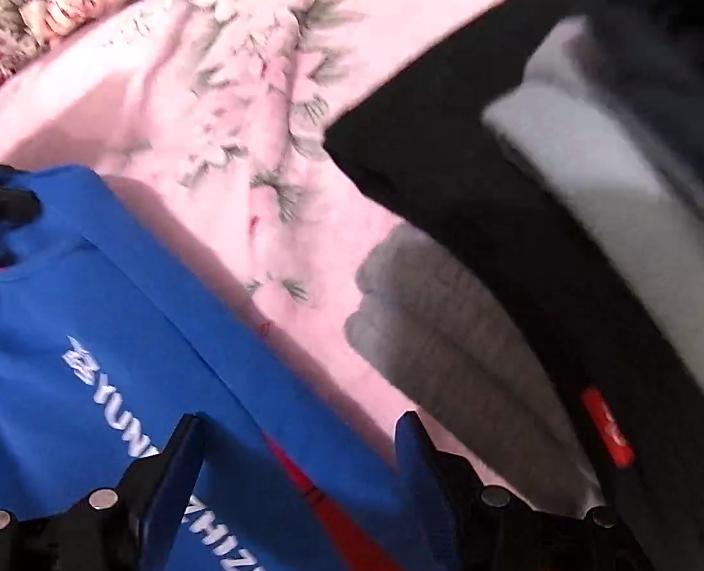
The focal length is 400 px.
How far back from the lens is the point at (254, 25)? ~20.0 centimeters.
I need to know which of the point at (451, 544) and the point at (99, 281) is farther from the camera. The point at (99, 281).
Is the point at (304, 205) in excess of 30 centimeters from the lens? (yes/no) No.
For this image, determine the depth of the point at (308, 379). ~13.8 centimeters.
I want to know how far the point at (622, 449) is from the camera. ~6.2 centimeters.
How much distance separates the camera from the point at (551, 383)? ~7.1 centimeters.
